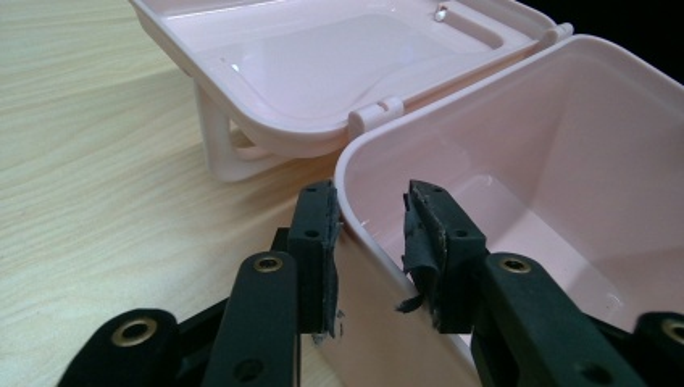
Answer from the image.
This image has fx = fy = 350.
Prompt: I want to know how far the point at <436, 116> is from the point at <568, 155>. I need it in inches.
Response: 6.5

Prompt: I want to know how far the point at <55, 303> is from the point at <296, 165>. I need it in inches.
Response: 6.4

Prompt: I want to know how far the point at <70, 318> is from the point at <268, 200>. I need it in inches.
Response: 4.9

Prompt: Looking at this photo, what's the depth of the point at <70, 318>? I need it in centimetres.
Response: 17.7

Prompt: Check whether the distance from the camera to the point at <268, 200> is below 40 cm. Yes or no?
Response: Yes

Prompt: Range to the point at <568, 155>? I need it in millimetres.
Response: 247

